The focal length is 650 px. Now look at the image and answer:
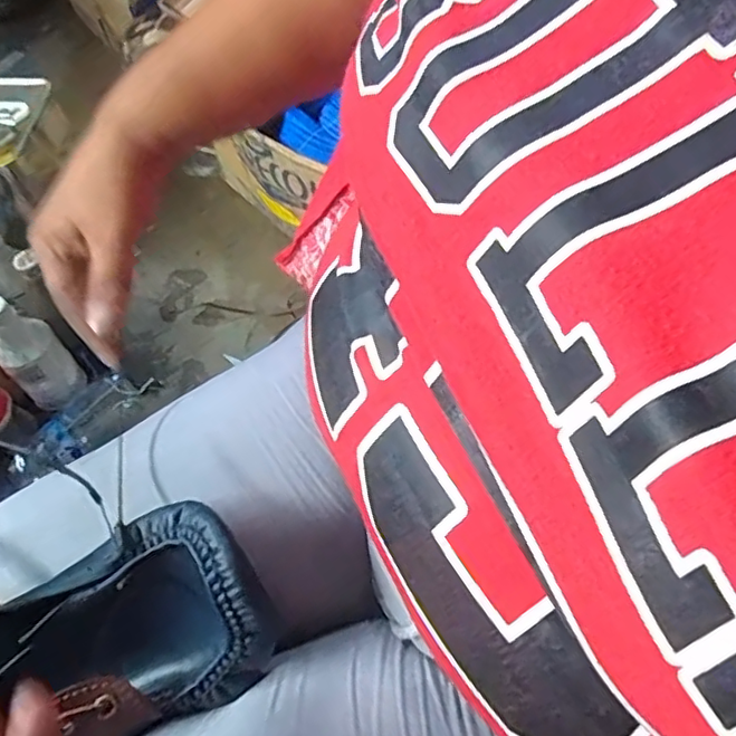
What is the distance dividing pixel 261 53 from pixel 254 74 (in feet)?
0.04

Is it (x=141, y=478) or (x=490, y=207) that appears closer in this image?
(x=490, y=207)

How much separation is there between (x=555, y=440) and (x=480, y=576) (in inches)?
2.67

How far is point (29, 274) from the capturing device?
0.72 m

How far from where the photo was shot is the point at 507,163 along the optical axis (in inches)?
5.93

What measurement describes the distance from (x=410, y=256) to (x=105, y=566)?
199 mm

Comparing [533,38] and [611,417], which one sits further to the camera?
[533,38]

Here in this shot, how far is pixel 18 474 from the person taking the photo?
0.75 metres

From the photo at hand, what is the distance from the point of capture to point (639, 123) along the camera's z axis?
0.460 ft

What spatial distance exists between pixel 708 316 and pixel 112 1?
1.22 meters

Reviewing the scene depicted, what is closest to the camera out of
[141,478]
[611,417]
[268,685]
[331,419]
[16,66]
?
[611,417]

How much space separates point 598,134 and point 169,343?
789 mm

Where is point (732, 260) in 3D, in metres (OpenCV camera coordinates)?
(0.069, -0.021, 0.125)

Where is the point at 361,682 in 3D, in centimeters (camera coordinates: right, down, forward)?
(-0.3, 13.3, 27.9)

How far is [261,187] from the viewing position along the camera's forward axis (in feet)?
2.82

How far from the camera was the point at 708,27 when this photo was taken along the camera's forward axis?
0.14 metres

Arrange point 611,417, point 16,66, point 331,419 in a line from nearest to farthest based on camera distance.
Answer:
1. point 611,417
2. point 331,419
3. point 16,66

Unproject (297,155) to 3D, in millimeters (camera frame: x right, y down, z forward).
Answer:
(-82, -248, 750)

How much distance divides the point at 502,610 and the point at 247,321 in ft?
2.43

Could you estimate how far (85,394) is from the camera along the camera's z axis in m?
0.79

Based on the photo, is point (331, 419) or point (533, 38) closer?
point (533, 38)

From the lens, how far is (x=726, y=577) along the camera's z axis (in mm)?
115

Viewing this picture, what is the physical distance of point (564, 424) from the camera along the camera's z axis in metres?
0.14
